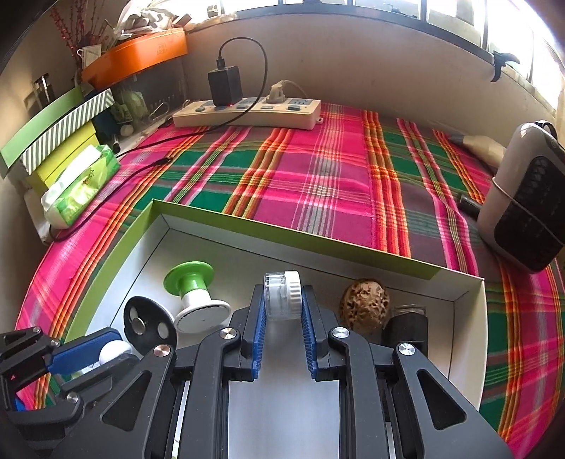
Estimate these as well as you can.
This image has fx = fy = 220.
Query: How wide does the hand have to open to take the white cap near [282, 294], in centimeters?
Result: Roughly 1.9 centimeters.
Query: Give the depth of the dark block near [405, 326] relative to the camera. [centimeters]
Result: 9.4 centimeters, roughly.
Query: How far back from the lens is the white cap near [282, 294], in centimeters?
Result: Somewhere near 10.7 centimeters.
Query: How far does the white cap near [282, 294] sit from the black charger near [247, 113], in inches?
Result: 11.0 inches or so.
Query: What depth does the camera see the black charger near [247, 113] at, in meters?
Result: Maybe 0.281 meters.
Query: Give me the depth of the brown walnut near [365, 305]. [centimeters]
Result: The brown walnut near [365, 305] sits about 9.9 centimeters away.
